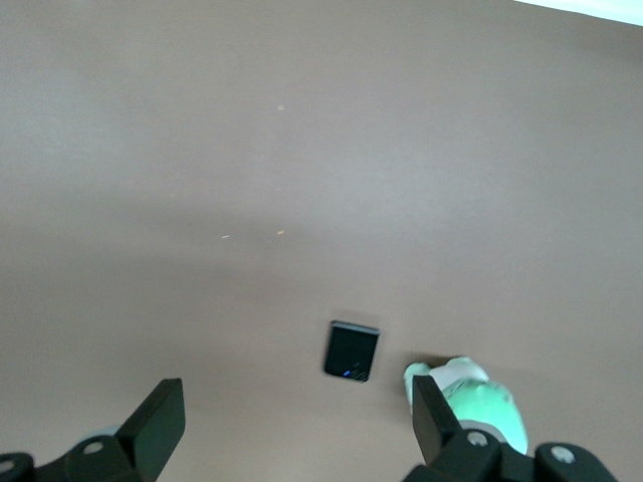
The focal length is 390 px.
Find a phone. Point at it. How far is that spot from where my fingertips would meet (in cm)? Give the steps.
Where the fingertips would meet: pixel (298, 384), depth ≈ 16.4 cm
Phone: pixel (352, 341), depth ≈ 58.5 cm
Forward = object depth − fingertip depth = 58.5 − 16.4 = 42.1 cm
Right of the fingertips ≈ 5.3 cm
Down from the fingertips ≈ 9.0 cm
Straight-line distance = √(forward² + right² + down²) = √(42.1² + 5.3² + 9.0²) = 43.4 cm
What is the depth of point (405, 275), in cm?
58.0
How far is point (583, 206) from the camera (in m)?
0.565
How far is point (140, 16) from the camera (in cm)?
54.0
